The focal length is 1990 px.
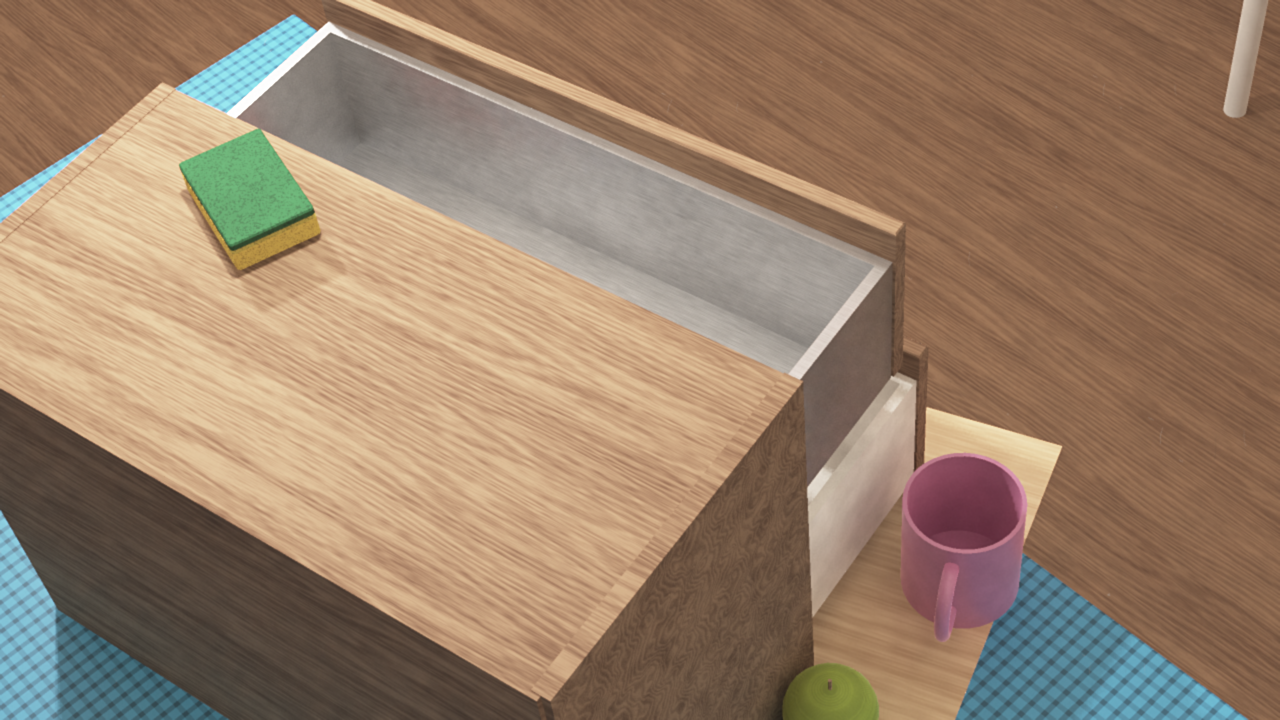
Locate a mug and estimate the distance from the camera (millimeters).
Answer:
[965,520], 1411 millimeters

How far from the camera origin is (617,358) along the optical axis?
1.14 meters

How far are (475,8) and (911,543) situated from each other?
163.1cm

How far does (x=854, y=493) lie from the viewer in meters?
1.34

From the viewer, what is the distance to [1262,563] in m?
2.10

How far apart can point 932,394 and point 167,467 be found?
1.31m

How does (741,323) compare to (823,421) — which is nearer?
(823,421)

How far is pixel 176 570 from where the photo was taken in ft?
3.97

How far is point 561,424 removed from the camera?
1113 mm

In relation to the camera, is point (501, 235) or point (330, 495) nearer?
point (330, 495)

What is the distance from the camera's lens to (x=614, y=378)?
1.13 metres

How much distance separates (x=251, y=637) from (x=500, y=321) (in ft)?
0.83

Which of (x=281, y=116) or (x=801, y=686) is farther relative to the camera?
(x=281, y=116)

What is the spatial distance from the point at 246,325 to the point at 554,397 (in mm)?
198

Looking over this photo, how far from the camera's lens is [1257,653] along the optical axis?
203.0 centimetres

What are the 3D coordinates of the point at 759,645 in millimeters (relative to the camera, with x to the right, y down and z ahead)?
(75, 178, 1239)

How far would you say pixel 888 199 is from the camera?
8.142 ft

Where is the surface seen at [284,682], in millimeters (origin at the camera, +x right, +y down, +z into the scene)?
(-222, 201, 1239)
